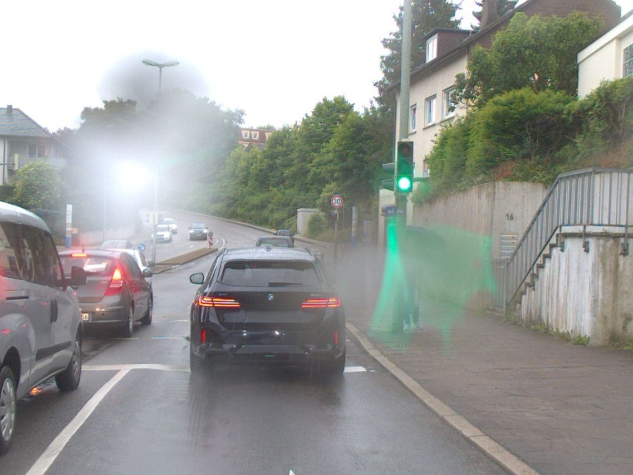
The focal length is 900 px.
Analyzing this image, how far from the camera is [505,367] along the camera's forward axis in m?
11.3

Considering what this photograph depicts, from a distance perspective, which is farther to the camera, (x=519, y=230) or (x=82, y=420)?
(x=519, y=230)

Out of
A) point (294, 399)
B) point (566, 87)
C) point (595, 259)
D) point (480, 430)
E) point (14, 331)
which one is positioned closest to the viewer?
point (14, 331)

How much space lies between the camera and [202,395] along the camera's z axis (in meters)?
9.50

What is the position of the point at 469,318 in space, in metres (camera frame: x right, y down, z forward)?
(3.06, 1.56, 18.14)

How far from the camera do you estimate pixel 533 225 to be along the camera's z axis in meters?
16.3

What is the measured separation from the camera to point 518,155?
1983 cm

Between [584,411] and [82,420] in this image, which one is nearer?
[82,420]

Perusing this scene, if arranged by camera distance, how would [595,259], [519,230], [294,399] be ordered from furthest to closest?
[519,230], [595,259], [294,399]

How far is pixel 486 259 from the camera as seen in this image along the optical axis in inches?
773

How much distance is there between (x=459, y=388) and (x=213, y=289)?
9.29ft

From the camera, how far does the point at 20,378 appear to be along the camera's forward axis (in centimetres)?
674

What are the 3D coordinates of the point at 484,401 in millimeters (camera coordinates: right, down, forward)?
(1643, 1529, 8860)

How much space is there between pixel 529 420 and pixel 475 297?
41.7 feet

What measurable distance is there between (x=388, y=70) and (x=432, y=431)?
59557mm

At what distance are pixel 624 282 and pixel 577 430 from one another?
5.96 meters

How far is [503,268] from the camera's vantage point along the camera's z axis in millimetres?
18263

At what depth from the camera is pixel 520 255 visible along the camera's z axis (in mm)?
17150

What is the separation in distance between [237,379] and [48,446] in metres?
3.33

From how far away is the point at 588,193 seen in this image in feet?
45.5

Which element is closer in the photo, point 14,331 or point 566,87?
point 14,331

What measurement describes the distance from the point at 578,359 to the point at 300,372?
4.25 m

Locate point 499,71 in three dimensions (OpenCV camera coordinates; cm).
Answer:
(478, -413, 2380)
